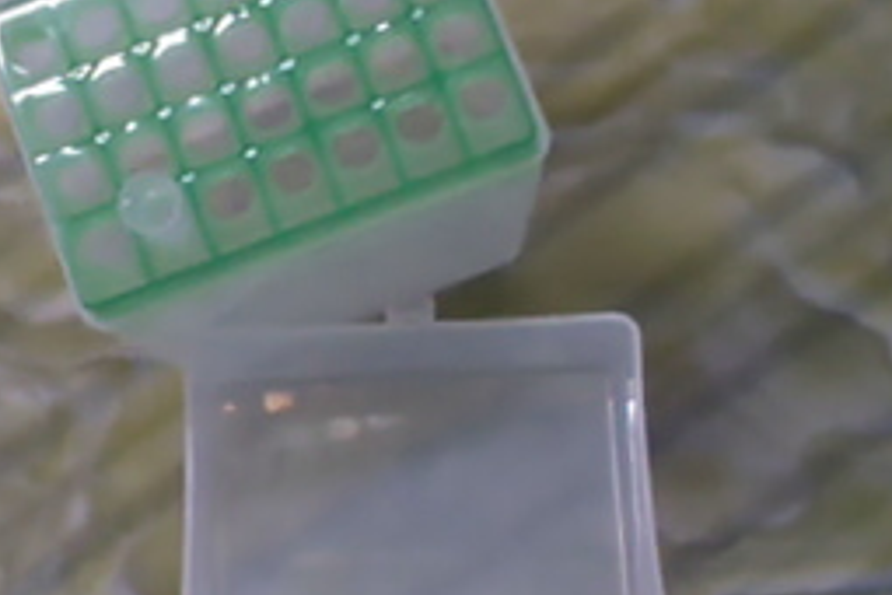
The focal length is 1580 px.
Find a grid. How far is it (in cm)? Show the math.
Pixel: (267, 85)
Edge pixels: (34, 176), (487, 0)
Span in the image = sqrt((487 - 34)^2 + (176 - 0)^2) = 486 px
True span ≈ 12.1 cm
Depth = focal length * true span / span in the image = 1580 * 12.1 / 486 = 39.3 cm
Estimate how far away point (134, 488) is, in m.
0.534
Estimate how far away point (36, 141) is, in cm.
39.7
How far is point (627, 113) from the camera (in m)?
0.527
